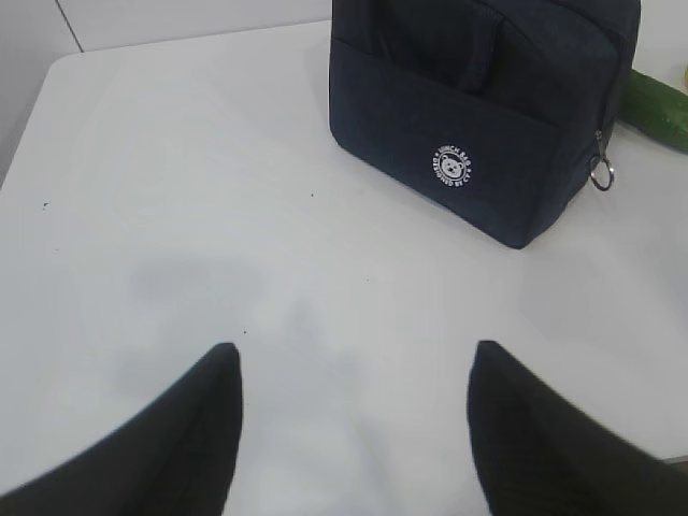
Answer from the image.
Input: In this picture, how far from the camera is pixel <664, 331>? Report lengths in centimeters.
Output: 37.0 cm, roughly.
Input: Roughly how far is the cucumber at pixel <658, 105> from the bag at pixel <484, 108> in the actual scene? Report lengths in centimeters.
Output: I get 21.8 cm.
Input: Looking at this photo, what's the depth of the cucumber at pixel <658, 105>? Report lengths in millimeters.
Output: I'd estimate 478 mm.
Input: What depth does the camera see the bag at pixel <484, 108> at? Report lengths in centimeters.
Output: Looks like 36.6 cm.
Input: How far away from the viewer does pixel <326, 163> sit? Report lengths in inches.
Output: The depth is 19.5 in.
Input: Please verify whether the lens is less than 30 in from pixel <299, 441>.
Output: Yes.
